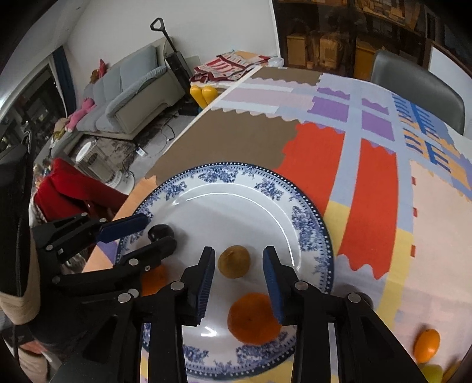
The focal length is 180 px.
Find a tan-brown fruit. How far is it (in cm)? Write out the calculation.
Position in the image: (234, 262)
Edge pixels: (231, 246), (237, 278)
Apparent size = √((237 − 231)² + (278 − 246)²) = 33 px
Real size ≈ 2.7 cm
Depth = focal length × real size / apparent size = 180 × 2.7 / 33 = 14.7 cm
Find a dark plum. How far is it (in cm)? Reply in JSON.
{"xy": [159, 231], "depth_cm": 16.2}
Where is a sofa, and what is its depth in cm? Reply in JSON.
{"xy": [129, 94], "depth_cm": 114.1}
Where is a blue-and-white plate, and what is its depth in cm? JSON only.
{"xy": [236, 206], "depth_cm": 18.5}
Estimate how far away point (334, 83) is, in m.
0.298
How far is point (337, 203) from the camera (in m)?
0.169
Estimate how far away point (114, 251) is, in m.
0.187
